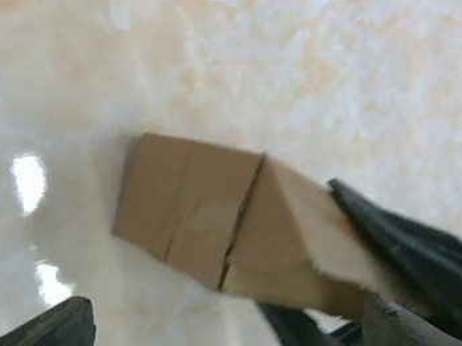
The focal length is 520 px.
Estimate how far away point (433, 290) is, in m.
0.22
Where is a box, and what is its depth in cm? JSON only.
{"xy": [229, 216], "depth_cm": 22.5}
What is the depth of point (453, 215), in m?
0.57
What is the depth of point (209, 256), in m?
0.23
